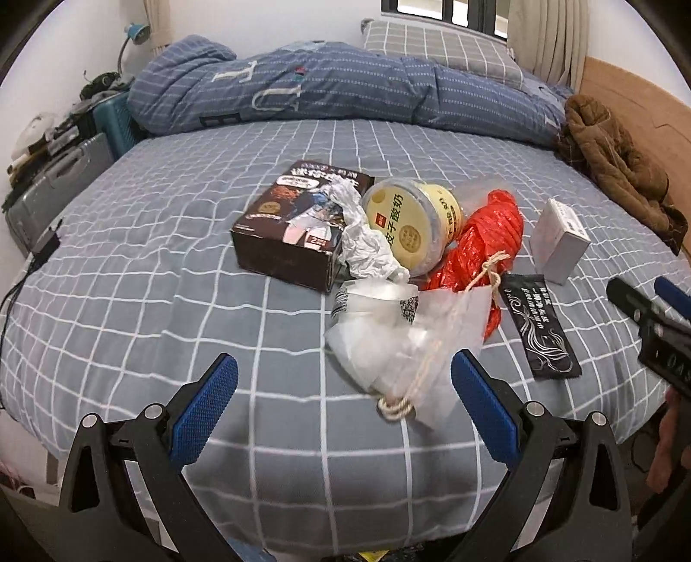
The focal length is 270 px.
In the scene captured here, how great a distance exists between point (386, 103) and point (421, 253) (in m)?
0.643

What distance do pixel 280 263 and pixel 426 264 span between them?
0.121m

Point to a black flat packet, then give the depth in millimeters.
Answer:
[540,333], 181 millimeters

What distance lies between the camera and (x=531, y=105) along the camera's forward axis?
1.948 ft

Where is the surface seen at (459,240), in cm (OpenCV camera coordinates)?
(10.5, -3.9, 22.2)

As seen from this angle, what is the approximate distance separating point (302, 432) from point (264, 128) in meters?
0.753

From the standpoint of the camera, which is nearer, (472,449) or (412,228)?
(472,449)

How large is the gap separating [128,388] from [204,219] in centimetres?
22.6

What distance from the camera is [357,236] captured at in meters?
0.217

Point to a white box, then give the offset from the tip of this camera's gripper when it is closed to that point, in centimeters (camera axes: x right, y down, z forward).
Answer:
(557, 238), offset (22.4, -8.2, 7.7)

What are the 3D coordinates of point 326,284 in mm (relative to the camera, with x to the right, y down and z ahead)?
(-14, 0, 219)

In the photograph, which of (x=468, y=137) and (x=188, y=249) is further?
(x=468, y=137)

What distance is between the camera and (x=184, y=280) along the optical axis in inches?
8.75

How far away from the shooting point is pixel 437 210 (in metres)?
0.193

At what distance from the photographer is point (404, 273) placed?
0.211m

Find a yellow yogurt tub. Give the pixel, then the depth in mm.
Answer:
(410, 225), 207 mm

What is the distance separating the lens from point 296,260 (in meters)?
0.208

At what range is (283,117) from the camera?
0.679 m

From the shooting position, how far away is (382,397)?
0.509 feet

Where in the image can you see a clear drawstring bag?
(406, 346)

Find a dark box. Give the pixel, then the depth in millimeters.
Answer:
(298, 225), 211 millimeters

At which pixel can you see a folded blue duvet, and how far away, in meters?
[346,95], 0.610 meters

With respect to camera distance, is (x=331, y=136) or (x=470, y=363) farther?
(x=331, y=136)
